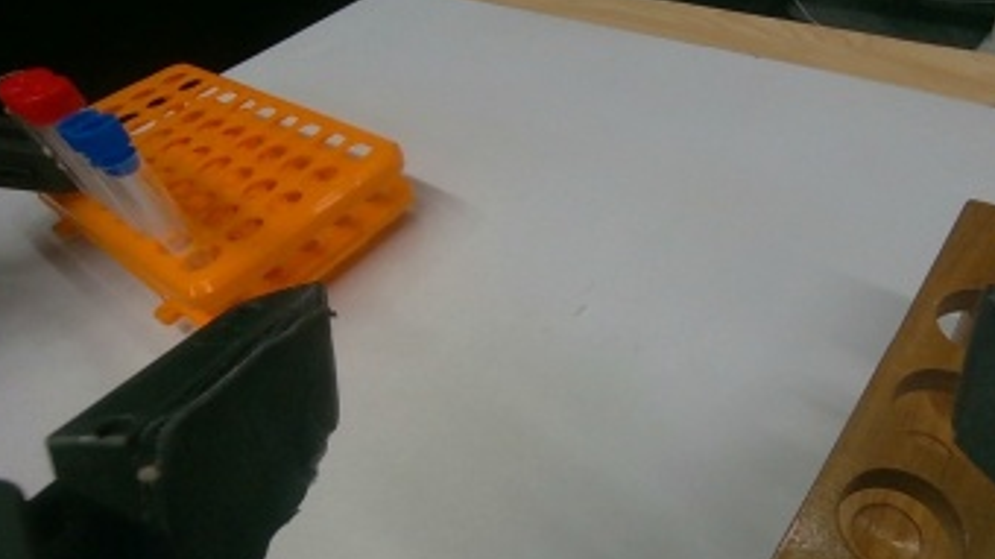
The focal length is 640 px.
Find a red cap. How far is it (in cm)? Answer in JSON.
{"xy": [39, 95], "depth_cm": 24.4}
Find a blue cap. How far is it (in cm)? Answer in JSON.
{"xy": [89, 130], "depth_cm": 23.5}
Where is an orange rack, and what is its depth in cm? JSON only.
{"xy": [288, 188], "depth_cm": 31.2}
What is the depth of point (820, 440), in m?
0.228
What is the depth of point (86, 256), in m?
0.375
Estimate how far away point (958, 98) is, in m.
0.394
